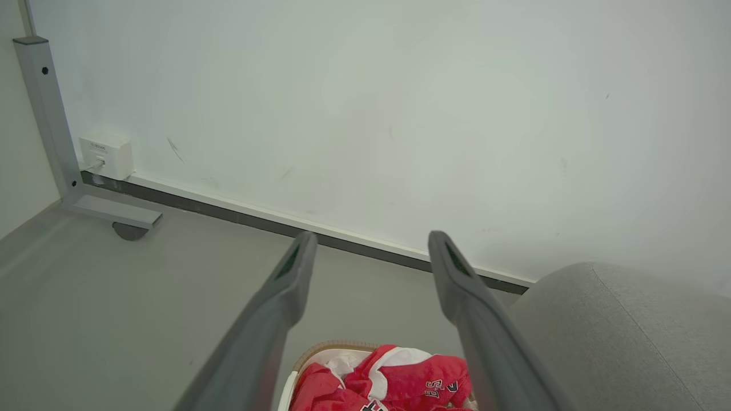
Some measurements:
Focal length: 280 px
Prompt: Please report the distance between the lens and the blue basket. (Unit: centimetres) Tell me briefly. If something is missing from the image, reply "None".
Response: None

